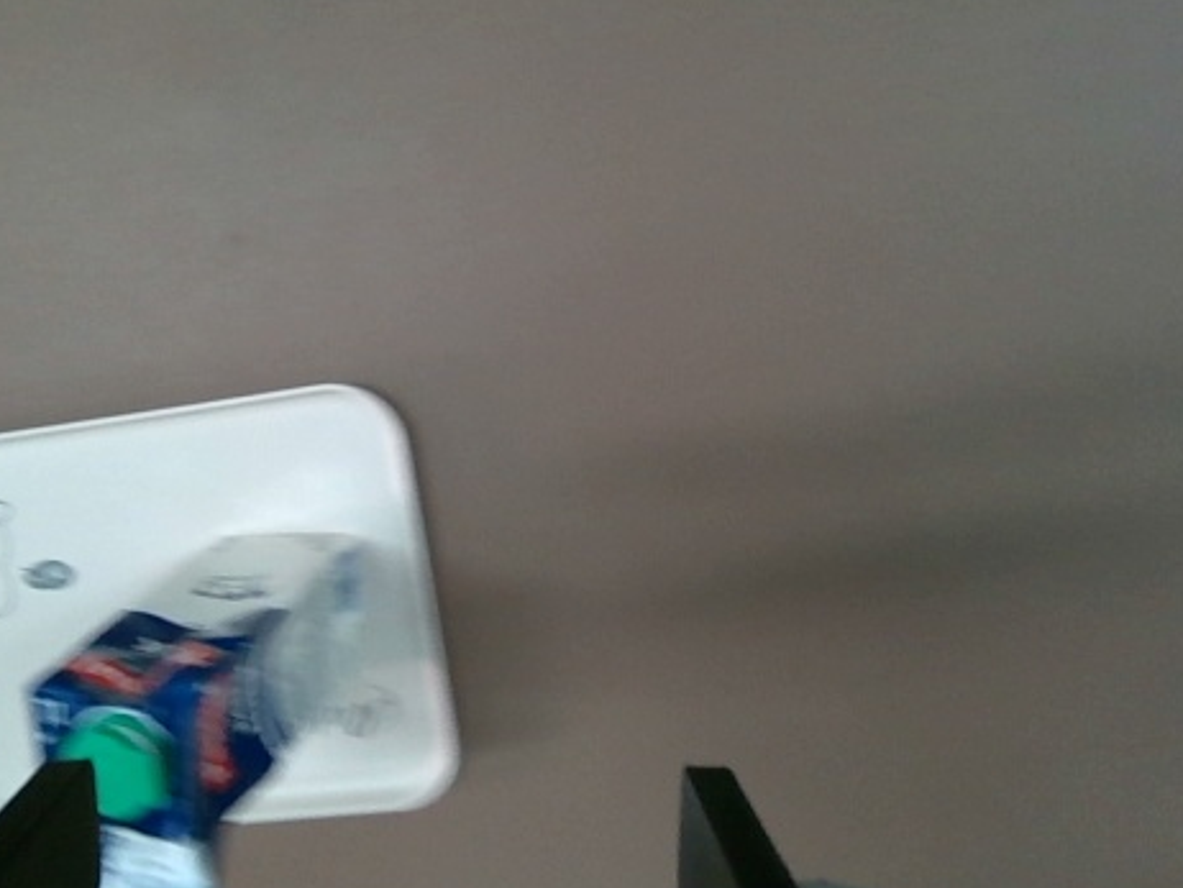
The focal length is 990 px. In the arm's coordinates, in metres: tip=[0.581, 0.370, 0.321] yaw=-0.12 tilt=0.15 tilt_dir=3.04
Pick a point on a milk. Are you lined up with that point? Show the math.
Milk: at (165, 748)
Where the gripper would land: (537, 474)
Offset right in the image ≈ -0.099 m
Offset up in the image ≈ -0.052 m
Image right, in the arm's axes = (cos(yaw), sin(yaw)) = (cos(-0.12), sin(-0.12)) = (0.993, -0.120)
Image up, in the arm's axes = (-sin(yaw), cos(yaw)) = (0.120, 0.993)
Move = offset right × image right + offset up × image up = -0.099 × (0.993, -0.120) + (-0.052) × (0.120, 0.993) = (-0.105, -0.040) m
Goal = tip + move = (0.581, 0.370) + (-0.105, -0.040) = (0.476, 0.330) m
Distance to move = √((-0.105)² + (-0.040)²) = 0.112 m
Lined up (within 0.02 m)? 0.112 ≥ 0.02, so no
